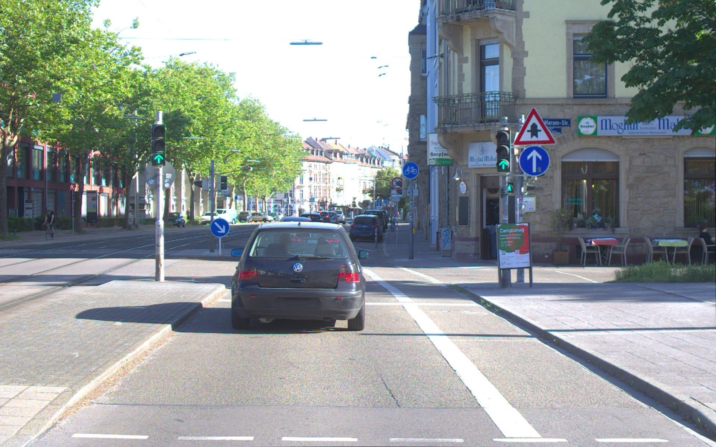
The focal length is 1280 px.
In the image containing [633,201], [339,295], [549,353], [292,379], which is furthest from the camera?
[633,201]

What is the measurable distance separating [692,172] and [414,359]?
27.8 m

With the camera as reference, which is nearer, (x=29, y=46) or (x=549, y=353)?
(x=549, y=353)

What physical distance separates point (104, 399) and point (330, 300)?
5175 millimetres

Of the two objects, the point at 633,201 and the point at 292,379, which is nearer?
the point at 292,379

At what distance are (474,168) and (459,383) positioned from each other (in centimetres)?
3029

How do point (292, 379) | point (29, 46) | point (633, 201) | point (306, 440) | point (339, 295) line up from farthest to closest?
point (29, 46)
point (633, 201)
point (339, 295)
point (292, 379)
point (306, 440)

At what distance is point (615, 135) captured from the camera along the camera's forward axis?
129 feet

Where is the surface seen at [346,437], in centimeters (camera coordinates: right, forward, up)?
(-6, 887, -151)

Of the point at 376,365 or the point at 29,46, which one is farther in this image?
the point at 29,46

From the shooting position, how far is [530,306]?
2099 centimetres

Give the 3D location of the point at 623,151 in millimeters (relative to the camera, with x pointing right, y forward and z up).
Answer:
(8338, 39716, 2085)

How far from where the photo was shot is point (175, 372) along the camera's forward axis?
12160 mm

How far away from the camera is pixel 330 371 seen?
40.6 feet

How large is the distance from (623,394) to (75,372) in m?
4.81

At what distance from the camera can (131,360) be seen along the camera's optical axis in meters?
12.4

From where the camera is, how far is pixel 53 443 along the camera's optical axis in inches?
330

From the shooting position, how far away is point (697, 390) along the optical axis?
10758 millimetres

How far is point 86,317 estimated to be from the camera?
1696 centimetres

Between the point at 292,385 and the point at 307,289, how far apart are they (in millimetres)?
3888

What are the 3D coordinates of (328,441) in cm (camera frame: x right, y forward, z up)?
(-19, 876, -152)

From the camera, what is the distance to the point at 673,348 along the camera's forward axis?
14.2 meters

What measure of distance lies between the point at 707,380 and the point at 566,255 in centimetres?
2776
